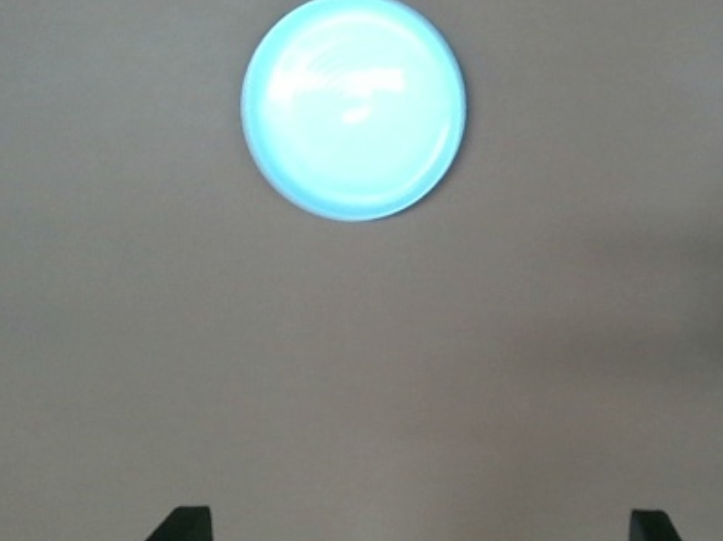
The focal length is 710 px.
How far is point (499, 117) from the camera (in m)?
0.60
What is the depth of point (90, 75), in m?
0.60
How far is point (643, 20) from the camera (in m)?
0.58
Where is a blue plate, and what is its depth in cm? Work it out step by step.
Position in the image: (356, 97)
Edge pixels: (243, 106), (465, 106)
Size in the image = 465 - 243 = 222 px
Physical size: about 18.5 cm
Distance from the camera = focal length * physical size / size in the image = 710 * 18.5 / 222 = 59.2 cm
